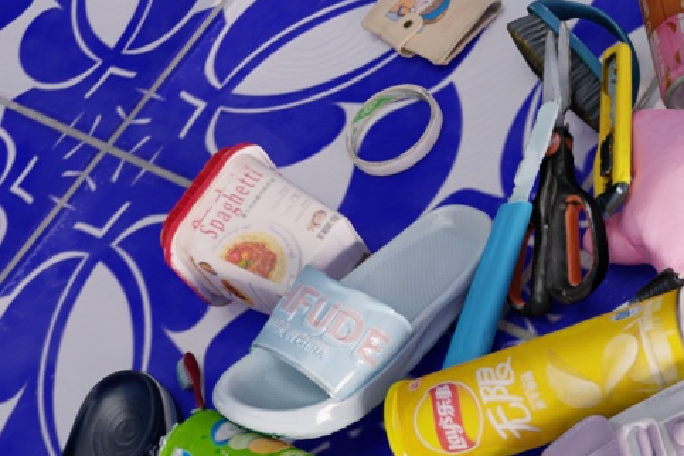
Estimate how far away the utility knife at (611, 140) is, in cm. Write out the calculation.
Edges: (615, 43), (610, 215)
Real size across the line of sight ≈ 12.1 cm
Size in pixels = √((615 − 610)² + (215 − 43)²) = 172 px
Focal length ≈ 1300 px
Depth = focal length × real size ÷ size in pixels = 1300 × 12.1 ÷ 172 = 91.5 cm
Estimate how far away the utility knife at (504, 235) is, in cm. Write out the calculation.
Edges: (553, 99), (464, 362)
Real size across the line of sight ≈ 19.8 cm
Size in pixels = √((553 − 464)² + (362 − 99)²) = 278 px
Depth = focal length × real size ÷ size in pixels = 1300 × 19.8 ÷ 278 = 92.6 cm
